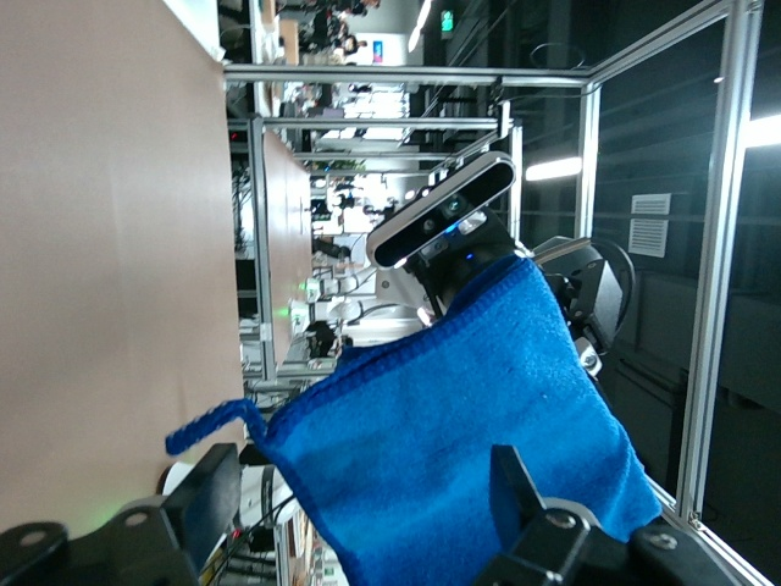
the blue cloth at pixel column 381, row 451 L-R distance from jaws ... 0.5 centimeters right
the blue cloth approach depth from the fingertips ... 3.3 centimeters
